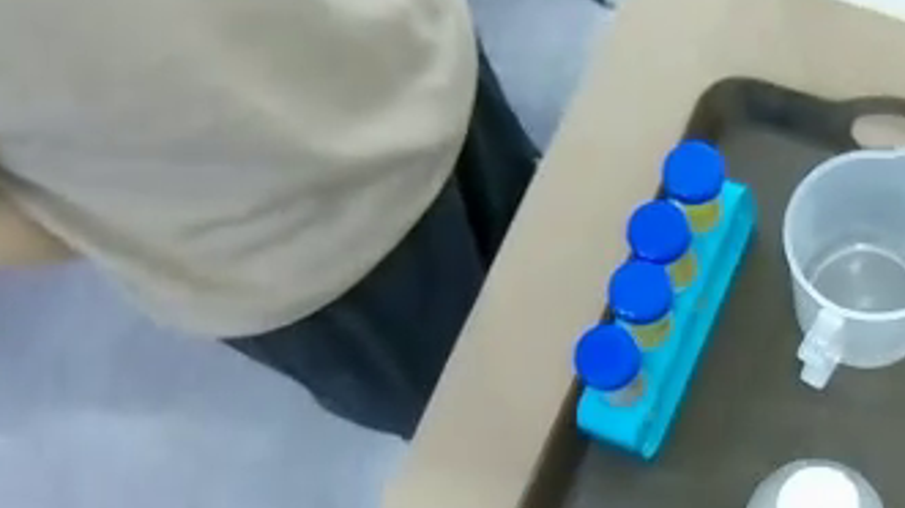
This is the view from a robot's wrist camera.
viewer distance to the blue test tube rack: 0.563 m
